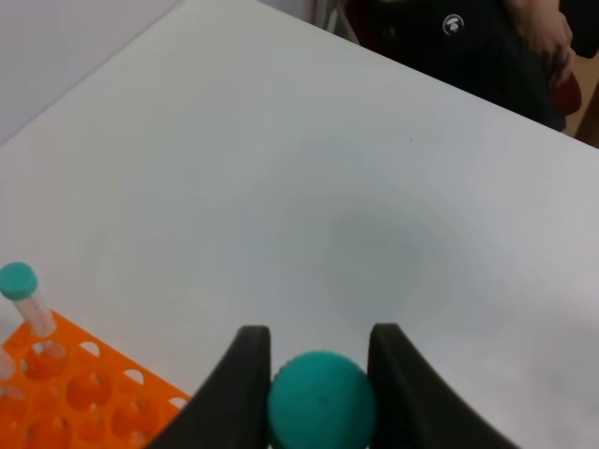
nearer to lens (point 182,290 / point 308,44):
Point 182,290.
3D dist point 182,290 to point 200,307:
2.1 centimetres.
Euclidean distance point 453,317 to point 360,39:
82.0 centimetres.
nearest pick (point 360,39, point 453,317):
Point 453,317.
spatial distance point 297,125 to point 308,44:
13.8 centimetres.
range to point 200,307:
43.5 centimetres.
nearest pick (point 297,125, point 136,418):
Point 136,418.
